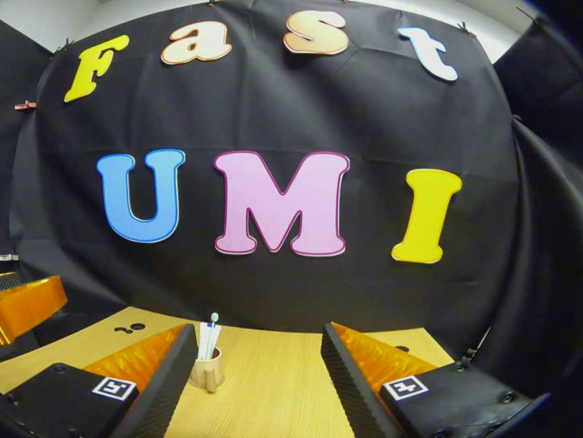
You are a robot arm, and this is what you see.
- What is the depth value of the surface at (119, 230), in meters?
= 0.672
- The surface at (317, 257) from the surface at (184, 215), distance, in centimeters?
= 39.6
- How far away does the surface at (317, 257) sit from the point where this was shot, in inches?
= 26.9
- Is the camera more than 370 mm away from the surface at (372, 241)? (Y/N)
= Y.
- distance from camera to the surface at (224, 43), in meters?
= 0.602
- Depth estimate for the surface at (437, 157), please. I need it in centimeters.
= 61.9
